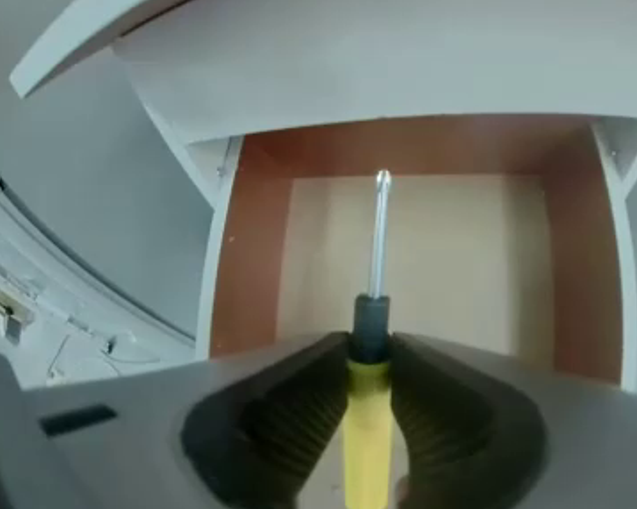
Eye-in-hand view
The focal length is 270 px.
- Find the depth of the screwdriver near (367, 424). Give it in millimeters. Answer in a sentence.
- From where the picture was taken, the screwdriver near (367, 424) is about 118 millimeters away.
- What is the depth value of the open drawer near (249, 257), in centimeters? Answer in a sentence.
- Seen from the camera, the open drawer near (249, 257) lies at a depth of 24 centimeters.
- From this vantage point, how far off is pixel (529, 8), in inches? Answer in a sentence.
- Pixel (529, 8) is at a depth of 2 inches.
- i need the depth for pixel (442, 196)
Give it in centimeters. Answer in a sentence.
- Seen from the camera, pixel (442, 196) lies at a depth of 24 centimeters.
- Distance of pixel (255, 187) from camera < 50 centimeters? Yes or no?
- Yes
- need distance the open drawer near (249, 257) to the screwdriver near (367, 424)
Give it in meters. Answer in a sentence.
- The Euclidean distance from the open drawer near (249, 257) to the screwdriver near (367, 424) measures 0.17 meters.
